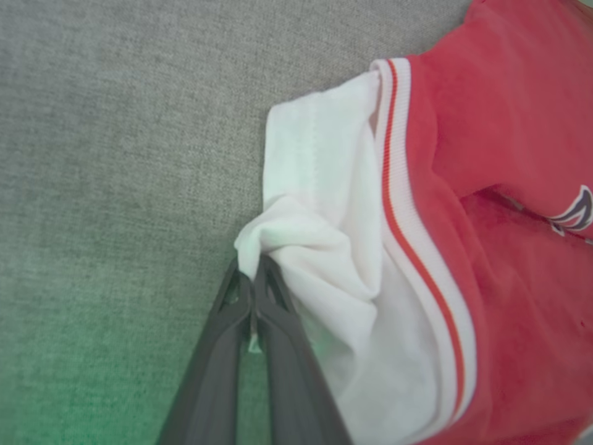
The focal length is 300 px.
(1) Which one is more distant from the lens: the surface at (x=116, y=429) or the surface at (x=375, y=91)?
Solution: surface at (x=375, y=91)
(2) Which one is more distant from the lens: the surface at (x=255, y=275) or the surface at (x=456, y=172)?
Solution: surface at (x=456, y=172)
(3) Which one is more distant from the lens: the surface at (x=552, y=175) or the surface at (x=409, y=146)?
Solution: surface at (x=552, y=175)
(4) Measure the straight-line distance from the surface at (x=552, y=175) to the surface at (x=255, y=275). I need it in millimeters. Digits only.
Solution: 123
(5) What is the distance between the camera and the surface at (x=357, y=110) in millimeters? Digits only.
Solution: 97
